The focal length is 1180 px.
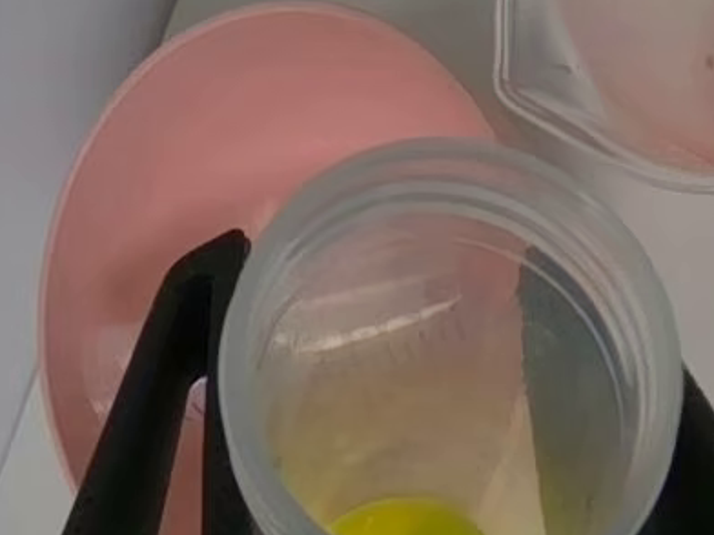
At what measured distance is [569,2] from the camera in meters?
0.21

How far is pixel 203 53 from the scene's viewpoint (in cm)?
28.6

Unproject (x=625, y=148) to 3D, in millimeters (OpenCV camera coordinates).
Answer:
(43, -19, 194)

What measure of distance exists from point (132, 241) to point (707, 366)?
154mm

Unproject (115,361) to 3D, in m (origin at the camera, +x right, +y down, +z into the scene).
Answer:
(-0.067, 0.026, 0.321)

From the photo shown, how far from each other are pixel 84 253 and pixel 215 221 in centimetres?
3.8

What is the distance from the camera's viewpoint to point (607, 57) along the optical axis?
0.22m

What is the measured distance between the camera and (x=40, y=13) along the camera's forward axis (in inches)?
13.99

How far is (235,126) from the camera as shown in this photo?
0.31 metres

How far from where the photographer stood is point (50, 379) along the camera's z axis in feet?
1.02

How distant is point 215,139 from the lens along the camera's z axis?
1.033 ft

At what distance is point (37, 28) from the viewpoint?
1.169 ft

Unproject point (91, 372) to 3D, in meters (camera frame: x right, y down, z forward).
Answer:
(-0.073, 0.029, 0.318)

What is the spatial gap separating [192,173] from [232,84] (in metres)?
0.03

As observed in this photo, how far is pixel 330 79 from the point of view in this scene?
290 mm
